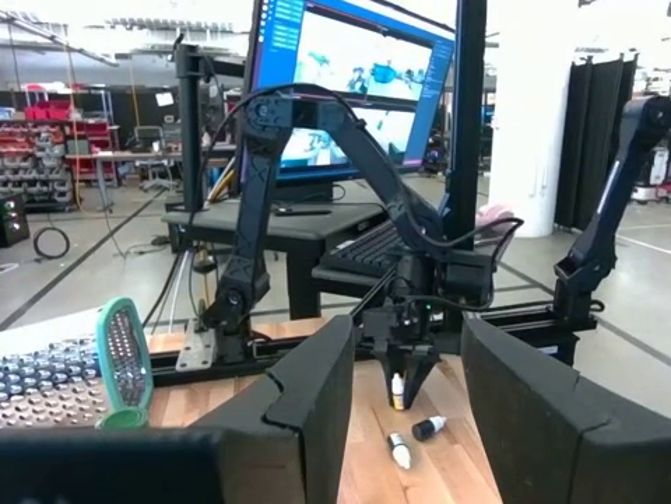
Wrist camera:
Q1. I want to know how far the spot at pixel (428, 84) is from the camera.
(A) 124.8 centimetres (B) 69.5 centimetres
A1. A

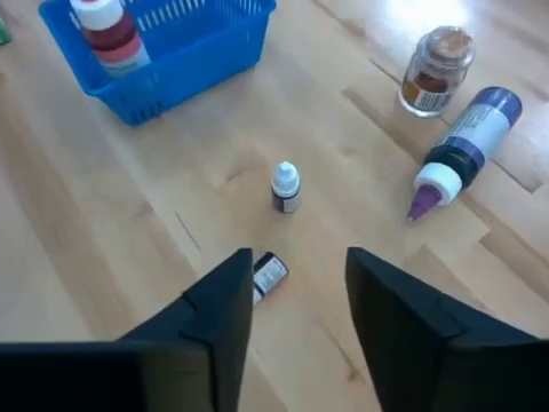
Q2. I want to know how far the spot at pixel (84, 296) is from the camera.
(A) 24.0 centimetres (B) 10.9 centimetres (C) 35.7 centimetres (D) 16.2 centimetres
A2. A

